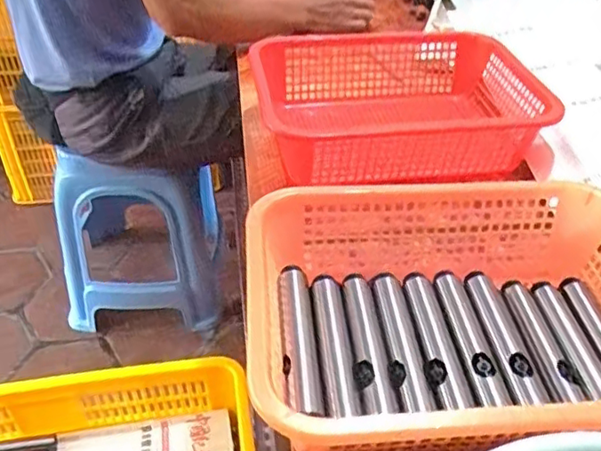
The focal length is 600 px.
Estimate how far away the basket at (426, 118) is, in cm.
76.6
